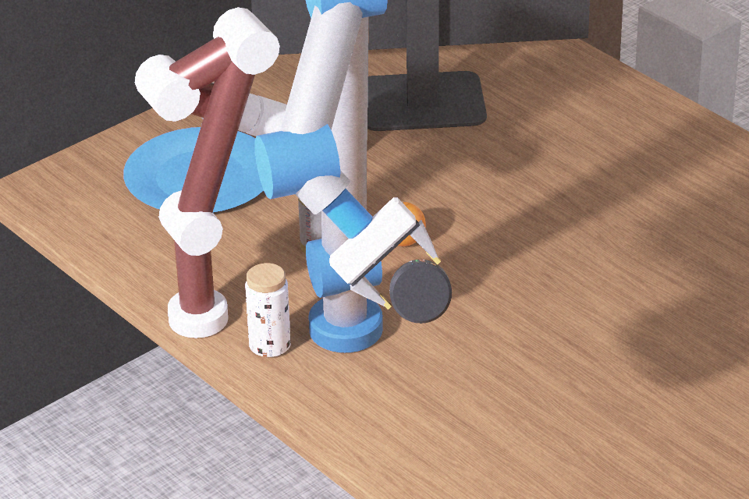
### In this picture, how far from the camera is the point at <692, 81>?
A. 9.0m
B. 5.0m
B

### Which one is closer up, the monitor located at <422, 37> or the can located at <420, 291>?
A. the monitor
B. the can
B

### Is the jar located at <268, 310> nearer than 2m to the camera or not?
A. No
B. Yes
A

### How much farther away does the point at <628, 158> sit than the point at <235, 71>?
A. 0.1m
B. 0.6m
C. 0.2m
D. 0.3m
B

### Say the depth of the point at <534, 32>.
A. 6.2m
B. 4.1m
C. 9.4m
B

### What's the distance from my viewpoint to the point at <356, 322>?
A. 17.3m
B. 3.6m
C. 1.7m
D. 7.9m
B

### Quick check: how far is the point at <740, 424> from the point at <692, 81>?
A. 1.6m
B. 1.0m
A

